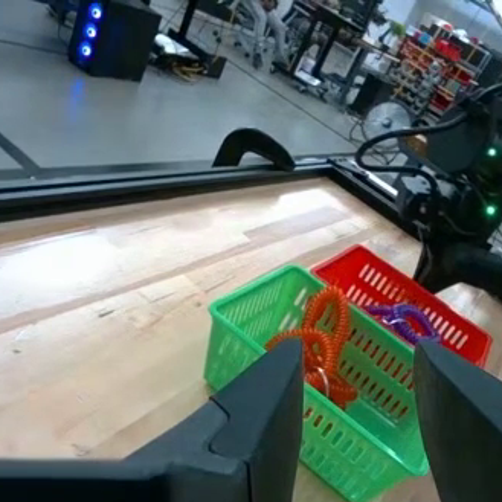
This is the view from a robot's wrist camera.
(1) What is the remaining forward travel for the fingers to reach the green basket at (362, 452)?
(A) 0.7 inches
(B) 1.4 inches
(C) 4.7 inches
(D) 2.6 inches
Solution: (C) 4.7 inches
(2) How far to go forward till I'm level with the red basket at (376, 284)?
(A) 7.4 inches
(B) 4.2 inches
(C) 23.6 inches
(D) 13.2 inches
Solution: (D) 13.2 inches
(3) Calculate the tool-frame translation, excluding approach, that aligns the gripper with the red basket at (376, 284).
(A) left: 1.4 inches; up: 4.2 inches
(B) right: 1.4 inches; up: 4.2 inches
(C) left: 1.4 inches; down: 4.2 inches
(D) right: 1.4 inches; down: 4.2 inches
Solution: (D) right: 1.4 inches; down: 4.2 inches
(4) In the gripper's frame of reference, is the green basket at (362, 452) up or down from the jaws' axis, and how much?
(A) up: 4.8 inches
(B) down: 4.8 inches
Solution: (B) down: 4.8 inches
